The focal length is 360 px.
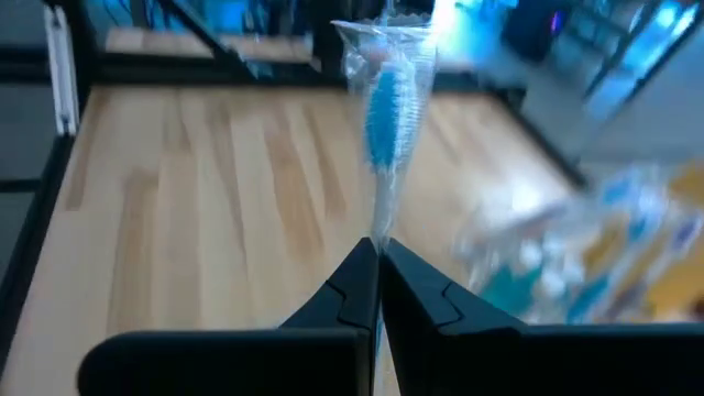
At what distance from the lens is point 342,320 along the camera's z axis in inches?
2.37

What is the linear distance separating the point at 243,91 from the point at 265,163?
0.164 meters

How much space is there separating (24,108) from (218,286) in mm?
358

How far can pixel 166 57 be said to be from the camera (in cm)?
56.0

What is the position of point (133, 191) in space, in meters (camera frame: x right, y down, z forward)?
(-0.243, -0.003, 0.401)

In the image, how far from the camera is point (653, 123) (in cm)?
284.1

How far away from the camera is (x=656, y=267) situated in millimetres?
288

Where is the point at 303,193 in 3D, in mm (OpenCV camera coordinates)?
(-59, -3, 456)

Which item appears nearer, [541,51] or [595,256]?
[595,256]

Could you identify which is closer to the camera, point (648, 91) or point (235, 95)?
point (235, 95)

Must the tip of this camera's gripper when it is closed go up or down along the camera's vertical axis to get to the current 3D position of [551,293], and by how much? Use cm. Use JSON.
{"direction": "down", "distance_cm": 6.8}

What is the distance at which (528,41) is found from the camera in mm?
3116

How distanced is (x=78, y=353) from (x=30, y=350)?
0.113ft

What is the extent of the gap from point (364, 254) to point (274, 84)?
556 millimetres

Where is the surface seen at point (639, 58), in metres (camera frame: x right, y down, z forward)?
(2.427, -1.139, 2.969)

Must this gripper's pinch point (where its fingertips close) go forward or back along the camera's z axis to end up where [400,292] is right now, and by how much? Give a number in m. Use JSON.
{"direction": "back", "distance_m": 0.029}

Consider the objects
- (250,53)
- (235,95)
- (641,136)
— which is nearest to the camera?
(235,95)

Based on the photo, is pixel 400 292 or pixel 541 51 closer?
pixel 400 292

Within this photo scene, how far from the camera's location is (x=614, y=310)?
1.035 ft

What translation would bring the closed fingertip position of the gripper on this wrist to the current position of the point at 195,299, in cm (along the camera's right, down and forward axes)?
(-15.6, 8.0, 22.7)

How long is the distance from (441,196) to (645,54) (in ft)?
11.655

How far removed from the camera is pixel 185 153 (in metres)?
0.457

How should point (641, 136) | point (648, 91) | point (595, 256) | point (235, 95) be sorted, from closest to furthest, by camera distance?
1. point (595, 256)
2. point (235, 95)
3. point (641, 136)
4. point (648, 91)

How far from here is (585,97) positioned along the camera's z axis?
9.528 feet

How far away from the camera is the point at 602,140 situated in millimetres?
2493

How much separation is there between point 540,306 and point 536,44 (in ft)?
11.316

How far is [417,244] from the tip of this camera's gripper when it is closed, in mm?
342
